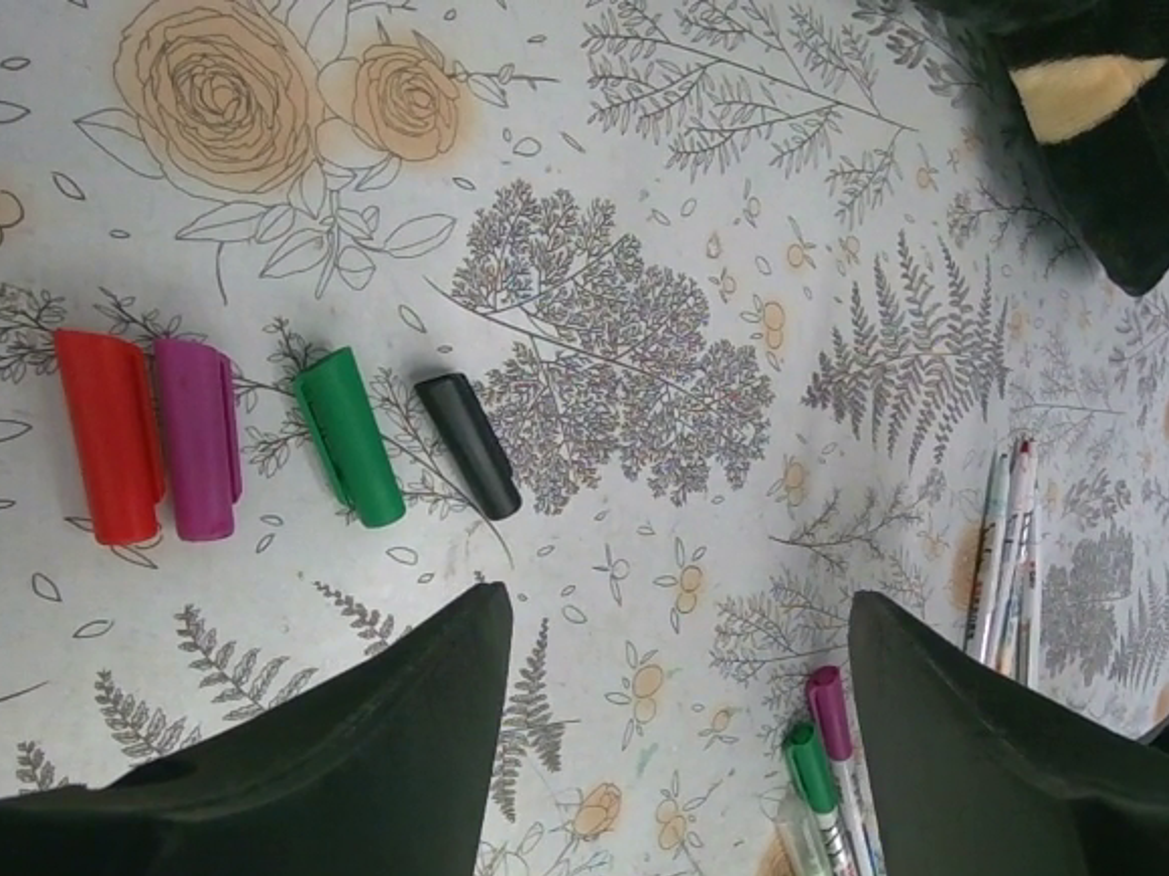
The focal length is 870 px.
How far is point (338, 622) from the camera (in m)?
0.210
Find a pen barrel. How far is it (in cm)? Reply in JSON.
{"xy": [844, 765], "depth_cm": 35.7}
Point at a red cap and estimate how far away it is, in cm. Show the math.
Location: (101, 362)
Edges: (96, 334), (139, 542)
Size in pixels = sqrt((139 - 96)^2 + (542 - 334)^2) = 212 px
True size ≈ 4.0 cm
Depth = focal length * true size / size in pixels = 870 * 4.0 / 212 = 16.4 cm
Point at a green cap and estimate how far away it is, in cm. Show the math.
Location: (326, 384)
Edges: (319, 360), (377, 526)
Size in pixels = sqrt((377 - 319)^2 + (526 - 360)^2) = 176 px
True size ≈ 4.0 cm
Depth = focal length * true size / size in pixels = 870 * 4.0 / 176 = 19.8 cm
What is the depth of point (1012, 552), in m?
0.439
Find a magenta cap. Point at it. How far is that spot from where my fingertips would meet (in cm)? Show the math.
Where the fingertips would meet: pixel (684, 603), depth ≈ 14.9 cm
Magenta cap: pixel (196, 372), depth ≈ 17.3 cm
Forward = object depth - fingertip depth = 17.3 - 14.9 = 2.4 cm
Right of the fingertips ≈ -9.8 cm
Down from the fingertips ≈ -4.3 cm
Total distance = sqrt(forward^2 + right^2 + down^2) = sqrt(2.4^2 + (-9.8)^2 + (-4.3)^2) = 11.0 cm
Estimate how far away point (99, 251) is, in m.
0.167
